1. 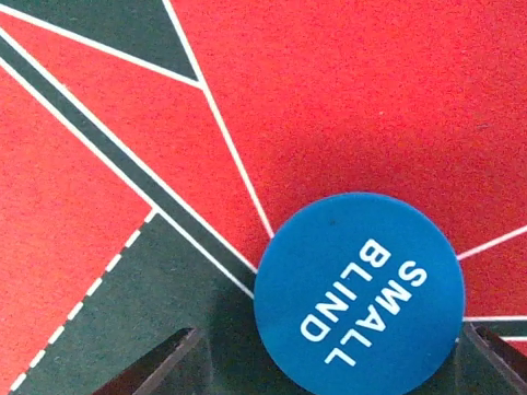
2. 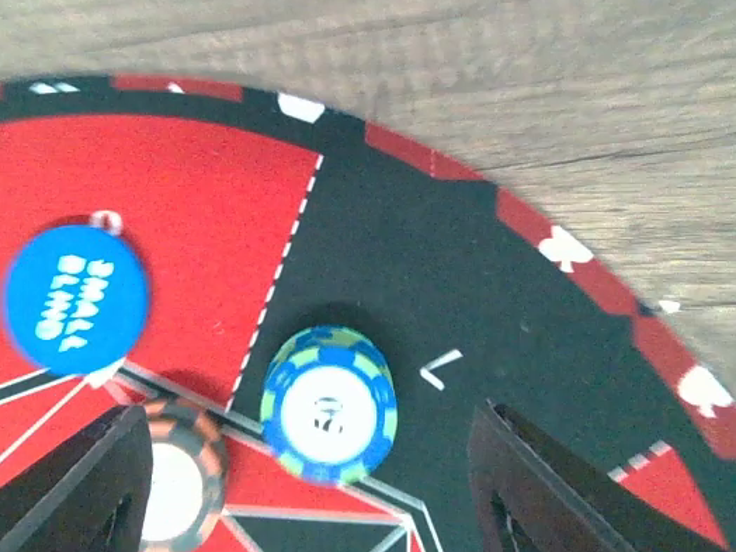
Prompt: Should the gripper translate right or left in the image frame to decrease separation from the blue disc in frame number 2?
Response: left

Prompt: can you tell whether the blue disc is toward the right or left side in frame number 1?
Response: right

